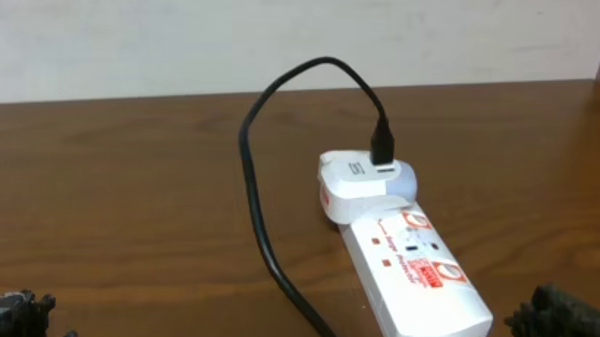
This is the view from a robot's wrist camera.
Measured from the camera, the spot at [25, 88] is 0.550 metres away.
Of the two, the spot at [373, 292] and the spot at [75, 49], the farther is the spot at [75, 49].
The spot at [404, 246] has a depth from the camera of 0.324 metres.
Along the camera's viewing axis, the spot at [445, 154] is 0.490 metres out.
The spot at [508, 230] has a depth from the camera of 0.388 metres.
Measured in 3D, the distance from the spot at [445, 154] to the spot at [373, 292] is 0.229 metres.
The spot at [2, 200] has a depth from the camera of 0.396 metres.
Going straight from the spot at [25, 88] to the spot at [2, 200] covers 0.210 metres.
